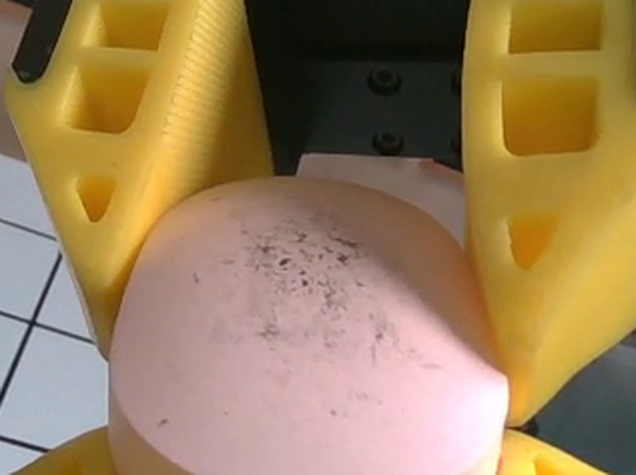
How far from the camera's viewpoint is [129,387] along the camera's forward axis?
2.90 inches

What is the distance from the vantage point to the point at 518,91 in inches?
3.67

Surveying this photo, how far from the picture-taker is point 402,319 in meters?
0.080

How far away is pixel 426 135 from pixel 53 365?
41.4 centimetres

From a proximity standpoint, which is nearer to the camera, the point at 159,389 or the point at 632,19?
the point at 159,389

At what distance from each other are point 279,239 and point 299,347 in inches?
0.67

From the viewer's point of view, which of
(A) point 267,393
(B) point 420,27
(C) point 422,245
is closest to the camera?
(A) point 267,393

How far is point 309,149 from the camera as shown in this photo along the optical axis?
0.556 feet

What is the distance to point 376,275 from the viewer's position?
8.5cm

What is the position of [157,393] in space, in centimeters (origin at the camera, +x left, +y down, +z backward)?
(1.4, 1.4, -7.2)

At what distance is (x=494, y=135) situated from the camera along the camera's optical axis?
0.295 ft

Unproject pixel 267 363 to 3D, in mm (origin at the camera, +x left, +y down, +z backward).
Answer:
(5, 11, -73)

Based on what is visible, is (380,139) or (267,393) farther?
(380,139)

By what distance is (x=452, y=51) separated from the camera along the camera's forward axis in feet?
0.486

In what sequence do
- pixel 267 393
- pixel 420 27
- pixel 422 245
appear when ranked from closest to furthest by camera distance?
pixel 267 393 < pixel 422 245 < pixel 420 27

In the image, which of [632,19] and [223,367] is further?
[632,19]

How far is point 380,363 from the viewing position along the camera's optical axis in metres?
0.075

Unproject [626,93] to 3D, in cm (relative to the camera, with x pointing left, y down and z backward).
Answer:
(-3.5, -1.6, -8.9)

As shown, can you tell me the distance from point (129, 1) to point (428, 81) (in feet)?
0.208

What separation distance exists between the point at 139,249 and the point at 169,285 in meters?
0.013

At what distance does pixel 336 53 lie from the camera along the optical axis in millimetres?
153

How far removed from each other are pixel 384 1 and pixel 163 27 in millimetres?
50
